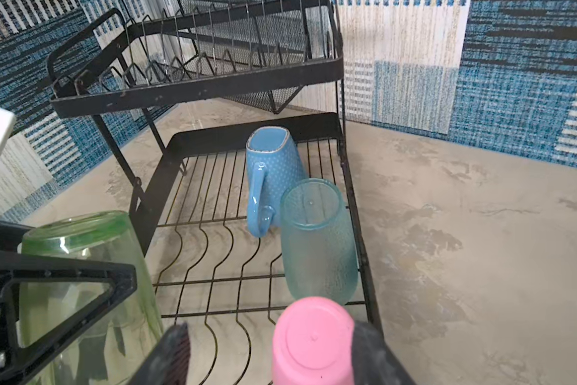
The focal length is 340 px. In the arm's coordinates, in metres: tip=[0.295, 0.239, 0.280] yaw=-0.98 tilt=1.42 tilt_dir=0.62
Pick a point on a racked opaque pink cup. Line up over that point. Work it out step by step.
Racked opaque pink cup: pixel (315, 357)
Where the gripper would land: below the image
Error right in the image ≈ 0.004 m
Error up in the image ≈ 0.063 m
Image right, in the arm's axes = (cos(yaw), sin(yaw)) = (cos(-0.98), sin(-0.98)) = (0.557, -0.830)
Image up, in the arm's axes = (-sin(yaw), cos(yaw)) = (0.830, 0.557)
Move = error right × image right + error up × image up = 0.004 × (0.557, -0.830) + 0.063 × (0.830, 0.557) = (0.055, 0.032) m
Goal = tip + move = (0.295, 0.239) + (0.055, 0.032) = (0.350, 0.271) m
Distance to move = √(0.055² + 0.032²) = 0.064 m
Already lined up (within 0.02 m)? 0.064 ≥ 0.02, so no
